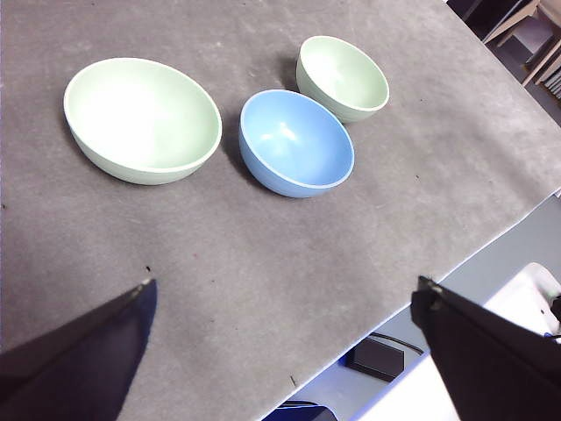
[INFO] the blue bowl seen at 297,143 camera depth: 19.4 inches
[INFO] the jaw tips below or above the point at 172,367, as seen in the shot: above
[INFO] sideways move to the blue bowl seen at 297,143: 0.5 inches to the right
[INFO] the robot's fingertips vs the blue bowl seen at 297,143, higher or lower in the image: lower
